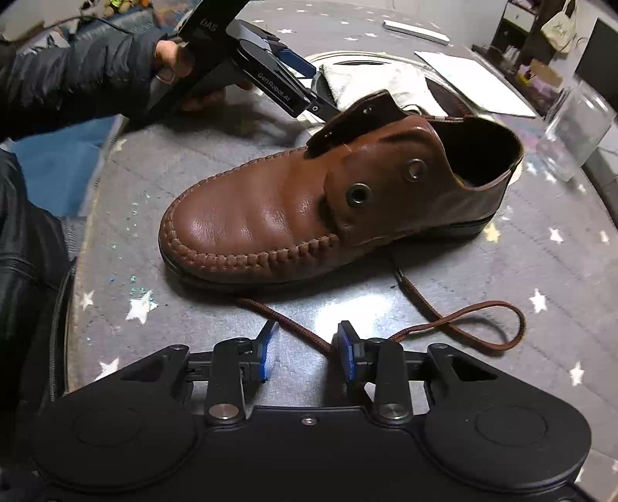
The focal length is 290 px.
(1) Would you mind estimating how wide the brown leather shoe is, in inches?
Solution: About 3.0 in, judging by the image.
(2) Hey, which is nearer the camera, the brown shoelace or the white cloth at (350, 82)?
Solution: The brown shoelace, by the look of it.
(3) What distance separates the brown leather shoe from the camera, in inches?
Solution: 5.0 in.
